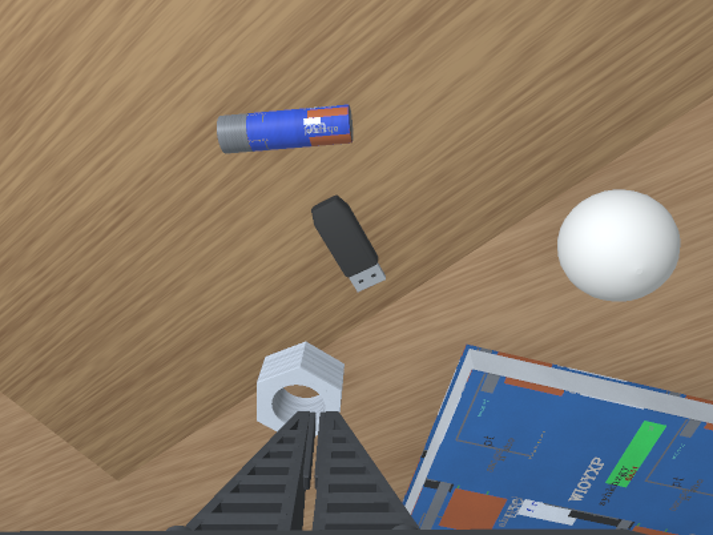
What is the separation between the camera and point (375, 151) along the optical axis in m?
0.22

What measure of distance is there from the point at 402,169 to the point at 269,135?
0.180ft

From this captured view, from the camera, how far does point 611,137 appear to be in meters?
0.21

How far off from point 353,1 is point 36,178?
149mm

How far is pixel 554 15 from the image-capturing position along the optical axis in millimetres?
195

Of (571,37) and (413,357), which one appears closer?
(571,37)

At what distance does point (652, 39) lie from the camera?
0.20 metres

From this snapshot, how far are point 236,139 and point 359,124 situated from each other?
0.05 meters

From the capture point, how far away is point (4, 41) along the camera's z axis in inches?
8.19

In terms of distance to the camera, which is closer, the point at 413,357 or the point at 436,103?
the point at 436,103

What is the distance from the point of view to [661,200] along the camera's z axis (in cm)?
22.4

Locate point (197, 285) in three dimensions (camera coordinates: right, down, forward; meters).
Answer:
(-0.072, 0.008, 0.252)

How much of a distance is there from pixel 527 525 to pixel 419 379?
98mm

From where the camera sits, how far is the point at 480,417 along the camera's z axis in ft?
0.83

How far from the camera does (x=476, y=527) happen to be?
28.6 centimetres

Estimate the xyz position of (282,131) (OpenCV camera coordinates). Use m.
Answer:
(-0.027, -0.050, 0.204)

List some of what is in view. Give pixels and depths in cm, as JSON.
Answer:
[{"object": "nut", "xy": [303, 371], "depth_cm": 24.5}, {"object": "ball", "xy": [619, 245], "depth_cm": 19.0}, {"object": "book", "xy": [608, 465], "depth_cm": 26.3}, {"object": "battery", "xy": [285, 129], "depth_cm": 20.4}, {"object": "plug", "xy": [347, 242], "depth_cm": 22.9}]

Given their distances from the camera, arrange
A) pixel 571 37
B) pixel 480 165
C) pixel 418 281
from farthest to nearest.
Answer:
pixel 418 281 > pixel 480 165 > pixel 571 37
